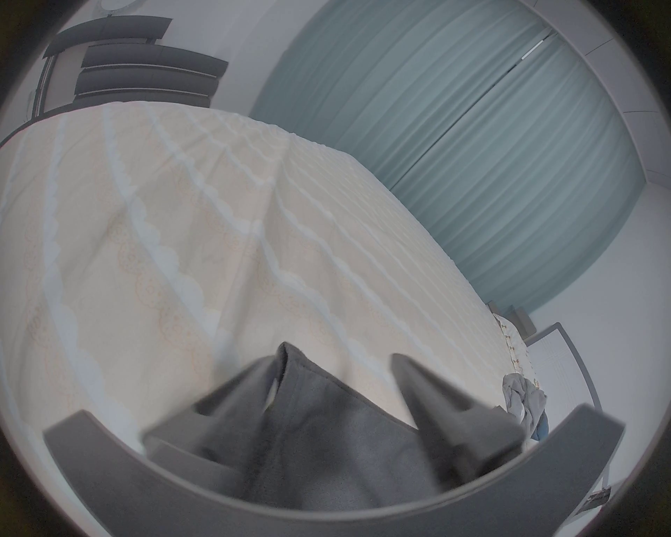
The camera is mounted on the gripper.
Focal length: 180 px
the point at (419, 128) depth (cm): 99.5
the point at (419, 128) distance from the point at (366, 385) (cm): 149.4
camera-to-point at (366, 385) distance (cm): 13.6
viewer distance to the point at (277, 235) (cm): 18.0
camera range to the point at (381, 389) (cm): 14.2
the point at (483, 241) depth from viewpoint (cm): 112.5
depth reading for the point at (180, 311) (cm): 8.7
